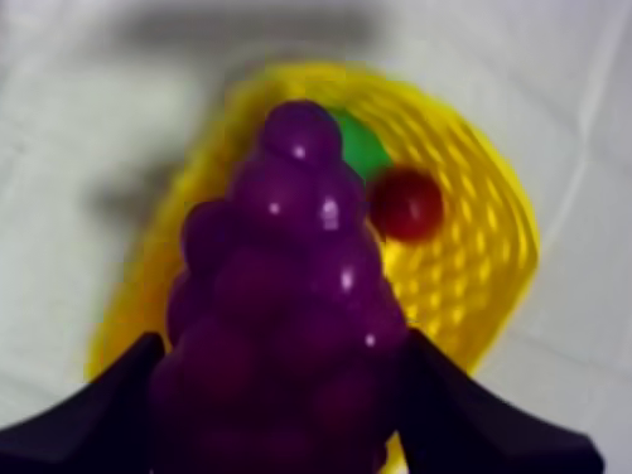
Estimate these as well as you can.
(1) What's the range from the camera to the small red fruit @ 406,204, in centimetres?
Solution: about 28.1 cm
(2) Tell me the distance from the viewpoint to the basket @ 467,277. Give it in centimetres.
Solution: about 28.1 cm
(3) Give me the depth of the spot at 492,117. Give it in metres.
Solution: about 0.325 m
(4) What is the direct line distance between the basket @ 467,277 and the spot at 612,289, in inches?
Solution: about 8.5 in
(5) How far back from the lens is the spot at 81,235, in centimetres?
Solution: about 28.2 cm
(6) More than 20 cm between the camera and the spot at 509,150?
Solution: yes
